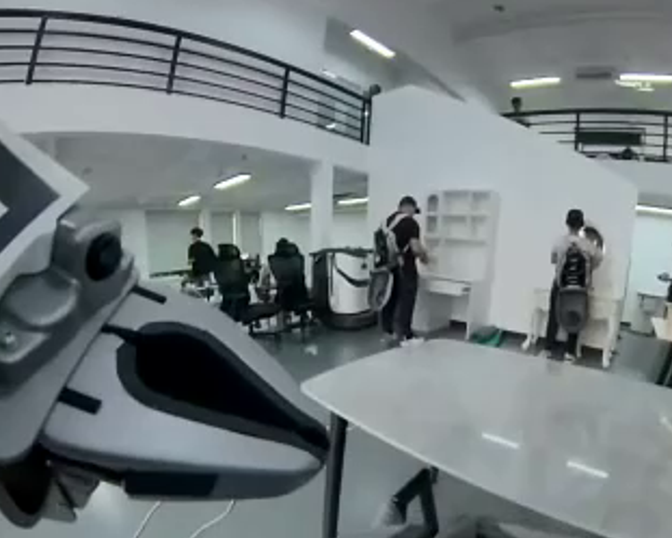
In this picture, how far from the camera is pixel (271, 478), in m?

0.103 meters.

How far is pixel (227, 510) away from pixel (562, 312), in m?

3.208 meters.

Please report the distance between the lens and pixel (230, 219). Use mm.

6648 millimeters.

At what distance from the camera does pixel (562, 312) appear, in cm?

270.8 centimeters.

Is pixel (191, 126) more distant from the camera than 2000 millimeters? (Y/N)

Y.

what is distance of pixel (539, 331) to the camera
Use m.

3.139 meters.

